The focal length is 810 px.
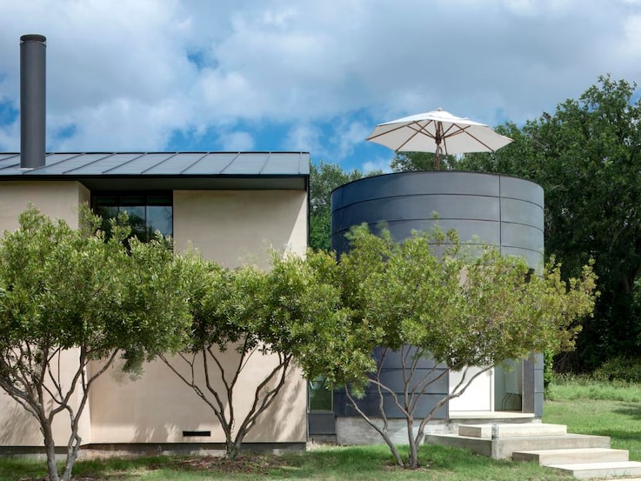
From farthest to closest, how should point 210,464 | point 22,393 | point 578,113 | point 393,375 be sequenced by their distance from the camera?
1. point 578,113
2. point 393,375
3. point 210,464
4. point 22,393

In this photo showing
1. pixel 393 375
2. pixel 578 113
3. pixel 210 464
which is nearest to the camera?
pixel 210 464

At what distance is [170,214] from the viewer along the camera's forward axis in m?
16.2

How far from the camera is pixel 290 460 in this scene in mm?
14534

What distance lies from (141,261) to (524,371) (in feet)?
34.9

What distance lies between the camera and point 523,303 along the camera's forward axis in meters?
13.9

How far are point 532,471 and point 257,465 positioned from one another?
15.1 feet

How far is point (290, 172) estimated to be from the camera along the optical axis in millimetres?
15120

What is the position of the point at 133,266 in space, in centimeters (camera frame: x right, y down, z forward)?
(-263, 37, 1135)

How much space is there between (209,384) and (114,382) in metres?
2.00

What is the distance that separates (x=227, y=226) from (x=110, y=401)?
4.06 metres

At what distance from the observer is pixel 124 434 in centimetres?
1549

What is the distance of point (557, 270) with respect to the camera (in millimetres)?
16132

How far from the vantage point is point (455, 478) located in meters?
12.7

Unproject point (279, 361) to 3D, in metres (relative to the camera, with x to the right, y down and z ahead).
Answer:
(-0.78, 2.32, 15.52)

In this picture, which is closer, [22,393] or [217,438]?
[22,393]

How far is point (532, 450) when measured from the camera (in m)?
15.1

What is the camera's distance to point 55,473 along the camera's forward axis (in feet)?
39.9

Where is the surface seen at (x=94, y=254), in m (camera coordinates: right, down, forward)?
(-3.01, 0.19, 10.76)

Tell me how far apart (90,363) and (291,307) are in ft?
16.3

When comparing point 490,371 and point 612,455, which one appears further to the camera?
point 490,371

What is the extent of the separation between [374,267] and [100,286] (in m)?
4.76

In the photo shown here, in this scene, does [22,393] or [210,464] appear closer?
[22,393]
